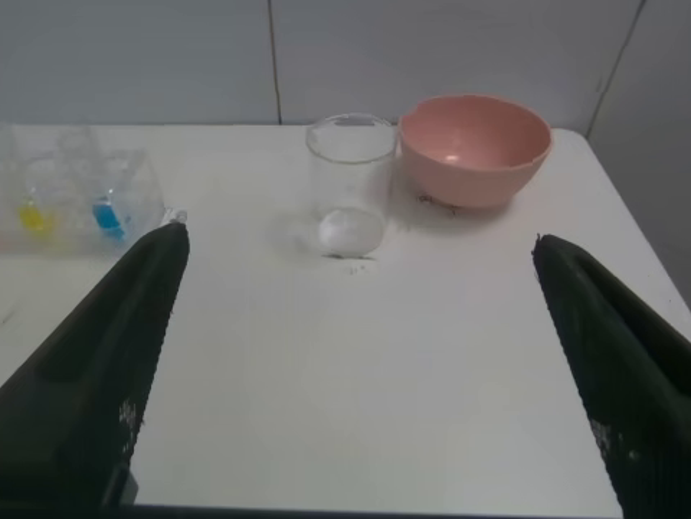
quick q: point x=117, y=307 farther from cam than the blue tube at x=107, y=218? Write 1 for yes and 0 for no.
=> 0
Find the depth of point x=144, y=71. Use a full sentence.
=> From the lens, point x=144, y=71 is about 57.5 cm away.
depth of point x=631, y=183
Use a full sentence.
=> In this image, the depth of point x=631, y=183 is roughly 67.1 cm.
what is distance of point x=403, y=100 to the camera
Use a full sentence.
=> The estimated depth of point x=403, y=100 from the camera is 59.6 cm.
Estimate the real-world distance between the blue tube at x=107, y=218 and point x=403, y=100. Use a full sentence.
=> The real-world distance between the blue tube at x=107, y=218 and point x=403, y=100 is approximately 37.8 cm.
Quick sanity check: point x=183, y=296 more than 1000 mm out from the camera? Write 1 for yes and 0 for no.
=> 0
